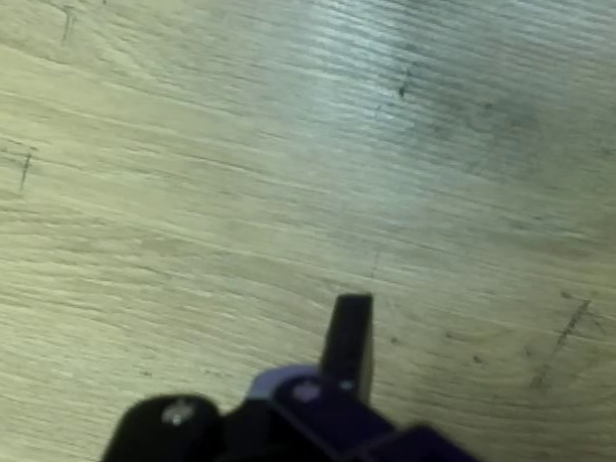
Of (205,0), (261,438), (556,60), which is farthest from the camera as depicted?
(205,0)

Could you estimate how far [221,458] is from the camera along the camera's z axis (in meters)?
0.112

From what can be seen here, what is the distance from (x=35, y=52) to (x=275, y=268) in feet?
0.443

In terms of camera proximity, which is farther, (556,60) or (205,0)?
(205,0)

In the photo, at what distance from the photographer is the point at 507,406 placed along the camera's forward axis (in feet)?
0.975

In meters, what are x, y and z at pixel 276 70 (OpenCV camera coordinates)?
(-0.012, -0.067, 0.310)

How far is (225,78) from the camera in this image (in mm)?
314

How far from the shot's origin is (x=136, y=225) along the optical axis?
32.3cm

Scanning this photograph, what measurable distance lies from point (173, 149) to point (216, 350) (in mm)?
87

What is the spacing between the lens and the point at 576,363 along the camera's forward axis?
29.1 cm

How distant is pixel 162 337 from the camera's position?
1.060 feet

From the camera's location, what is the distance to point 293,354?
312 millimetres

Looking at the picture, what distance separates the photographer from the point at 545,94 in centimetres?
29.0

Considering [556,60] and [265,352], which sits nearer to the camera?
[556,60]

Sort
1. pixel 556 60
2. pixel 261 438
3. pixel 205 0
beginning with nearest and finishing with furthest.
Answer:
pixel 261 438
pixel 556 60
pixel 205 0

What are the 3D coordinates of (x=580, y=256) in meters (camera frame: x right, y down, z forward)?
(0.113, 0.011, 0.290)

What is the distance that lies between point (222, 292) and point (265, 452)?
20.8 cm

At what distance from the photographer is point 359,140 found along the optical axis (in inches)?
12.00

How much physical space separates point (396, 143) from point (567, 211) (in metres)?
0.076

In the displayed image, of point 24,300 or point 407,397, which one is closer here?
point 407,397

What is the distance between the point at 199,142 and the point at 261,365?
0.320 feet

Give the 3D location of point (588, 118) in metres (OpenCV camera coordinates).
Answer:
(0.115, -0.046, 0.287)

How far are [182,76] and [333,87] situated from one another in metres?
0.063
